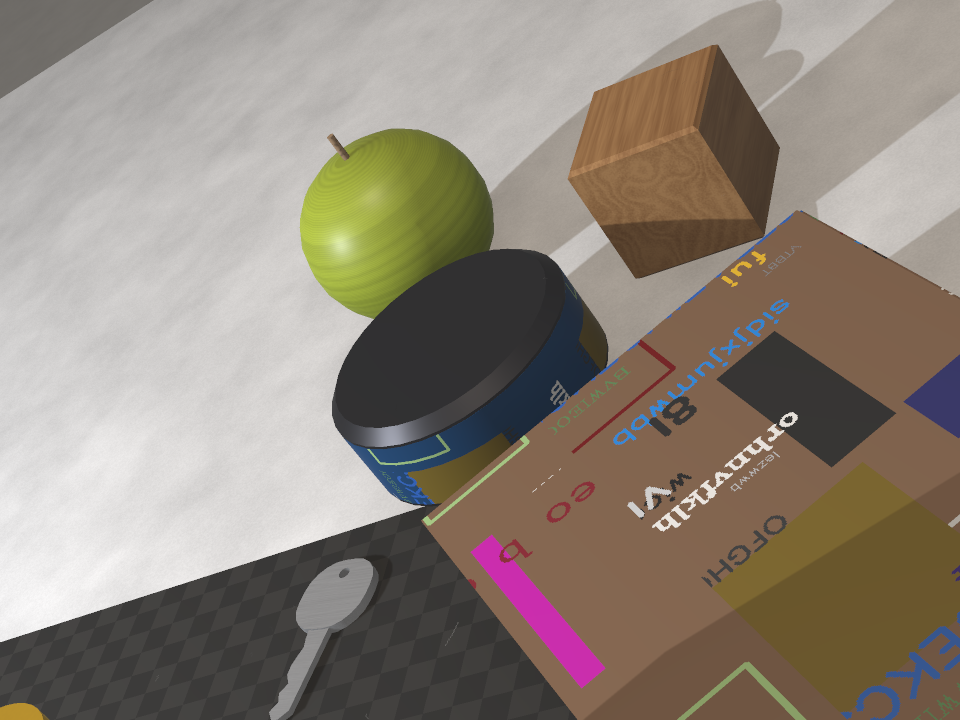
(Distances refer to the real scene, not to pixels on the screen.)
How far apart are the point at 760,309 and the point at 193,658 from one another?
8.47 inches

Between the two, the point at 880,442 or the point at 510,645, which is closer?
the point at 880,442

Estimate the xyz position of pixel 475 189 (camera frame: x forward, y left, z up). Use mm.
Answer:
(650, 2, 59)

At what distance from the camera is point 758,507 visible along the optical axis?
0.45 m

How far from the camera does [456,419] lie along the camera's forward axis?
0.55 metres

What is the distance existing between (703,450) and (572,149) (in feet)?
0.82

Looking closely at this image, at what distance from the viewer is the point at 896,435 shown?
17.35 inches

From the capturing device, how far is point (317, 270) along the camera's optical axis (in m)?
0.65

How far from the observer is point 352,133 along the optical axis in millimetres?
832

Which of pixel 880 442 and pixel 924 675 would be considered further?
pixel 880 442

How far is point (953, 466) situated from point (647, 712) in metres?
0.09

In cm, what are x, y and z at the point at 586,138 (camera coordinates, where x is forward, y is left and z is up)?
(60.1, -3.4, 7.0)

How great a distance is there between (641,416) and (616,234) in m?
0.11

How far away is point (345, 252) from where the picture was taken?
0.64 meters

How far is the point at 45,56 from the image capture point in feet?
12.23

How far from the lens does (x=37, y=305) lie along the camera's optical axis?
35.09 inches

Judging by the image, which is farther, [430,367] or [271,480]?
[271,480]
